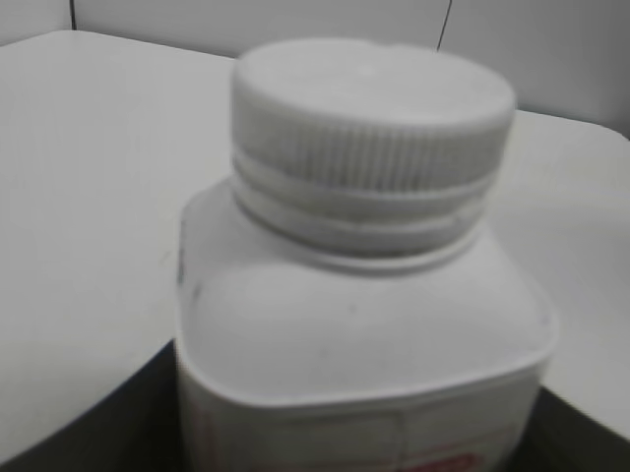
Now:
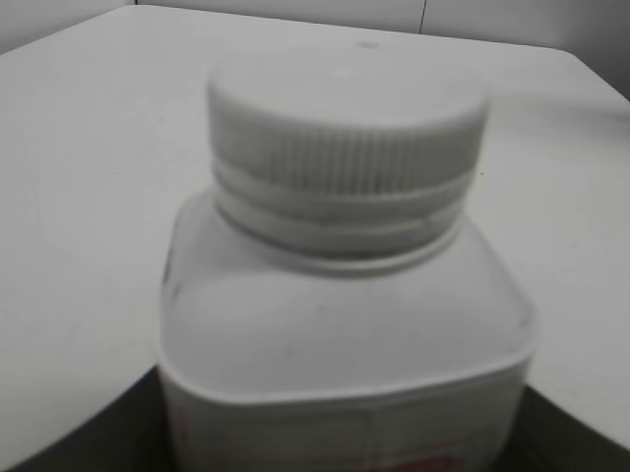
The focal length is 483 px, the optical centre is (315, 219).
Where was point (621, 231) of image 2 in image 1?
out of view
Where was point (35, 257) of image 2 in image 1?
out of view
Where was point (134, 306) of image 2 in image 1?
out of view
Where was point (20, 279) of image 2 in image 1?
out of view
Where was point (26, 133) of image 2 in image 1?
out of view
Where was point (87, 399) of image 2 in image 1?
out of view
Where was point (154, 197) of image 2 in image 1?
out of view
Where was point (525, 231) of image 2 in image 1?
out of view
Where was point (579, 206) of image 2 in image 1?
out of view
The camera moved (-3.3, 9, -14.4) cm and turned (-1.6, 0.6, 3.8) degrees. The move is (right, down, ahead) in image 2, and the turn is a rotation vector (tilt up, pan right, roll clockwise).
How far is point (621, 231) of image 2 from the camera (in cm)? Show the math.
In image 1: out of view, so can't triangulate
Depth by eye ≈ 27.1 cm
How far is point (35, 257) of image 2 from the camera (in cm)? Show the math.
In image 1: out of view, so can't triangulate
Depth by eye ≈ 22.0 cm
